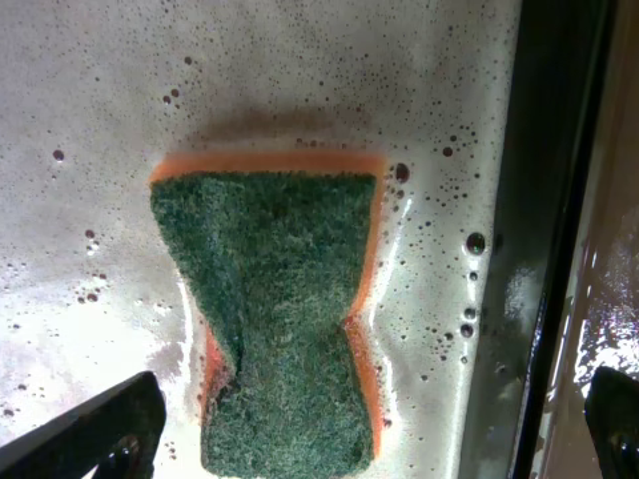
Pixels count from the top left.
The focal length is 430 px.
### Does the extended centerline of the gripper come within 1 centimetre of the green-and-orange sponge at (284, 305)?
no

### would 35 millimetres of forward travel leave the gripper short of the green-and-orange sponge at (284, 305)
no

